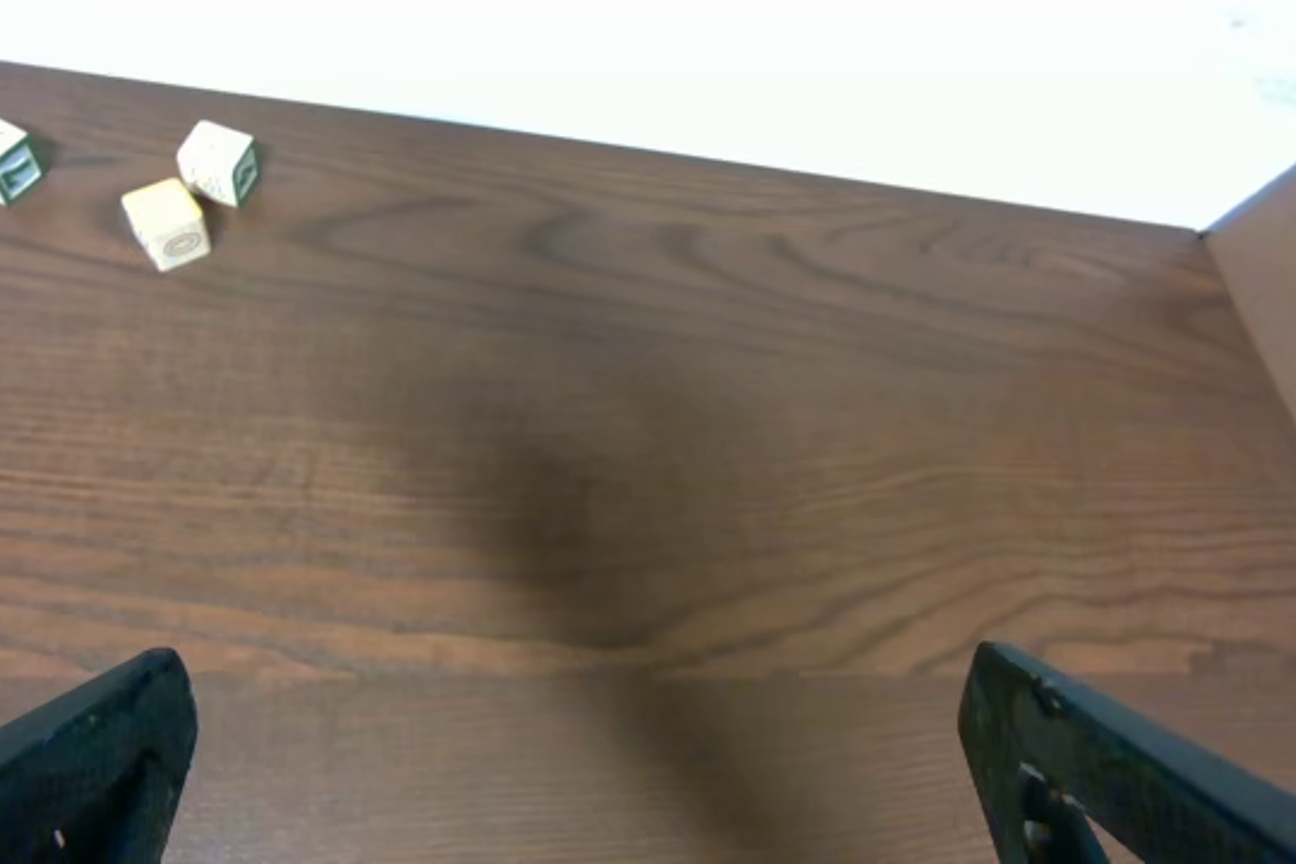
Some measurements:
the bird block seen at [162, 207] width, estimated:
3 cm
